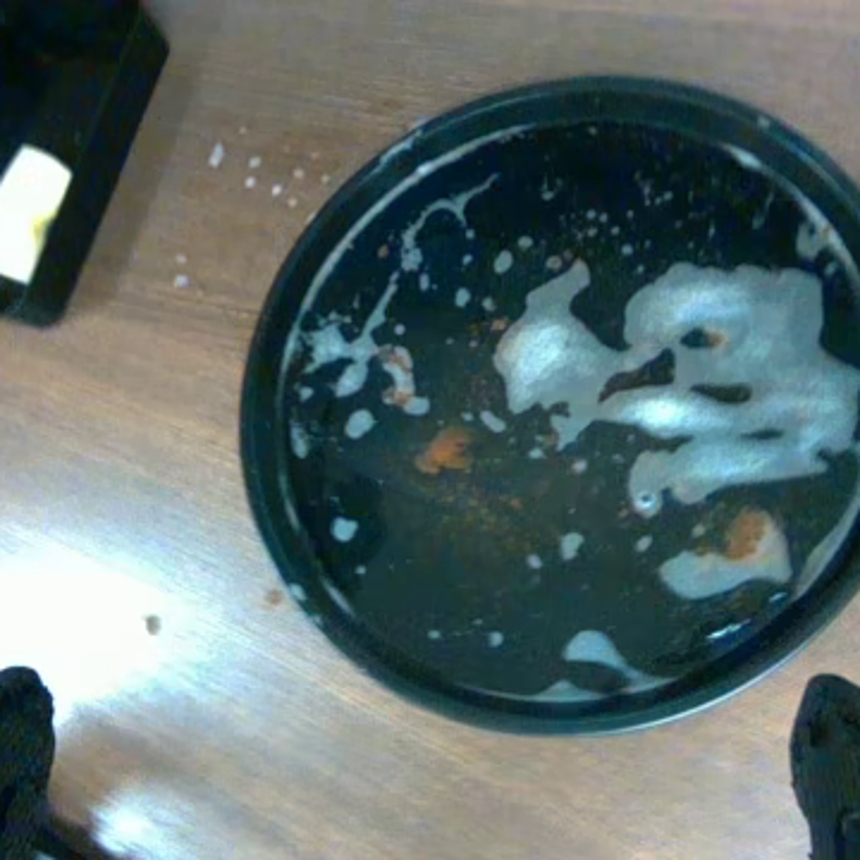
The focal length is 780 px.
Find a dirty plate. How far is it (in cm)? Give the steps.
Pixel: (586, 378)
Edge pixels: (506, 93), (662, 717)
Size in the image = √((662 - 506)² + (717 - 93)²) = 643 px
True size ≈ 35.9 cm
Depth = focal length · true size / size in the image = 780 · 35.9 / 643 = 43.5 cm
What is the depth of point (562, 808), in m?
0.375
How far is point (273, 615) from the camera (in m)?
0.455
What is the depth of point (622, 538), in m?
0.394
